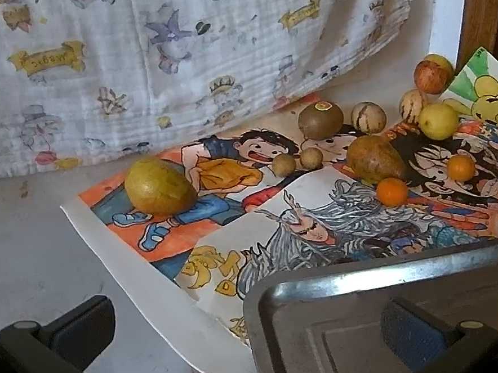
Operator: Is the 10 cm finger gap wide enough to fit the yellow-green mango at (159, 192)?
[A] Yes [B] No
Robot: A
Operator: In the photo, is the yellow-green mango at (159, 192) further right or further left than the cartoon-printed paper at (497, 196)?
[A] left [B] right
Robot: A
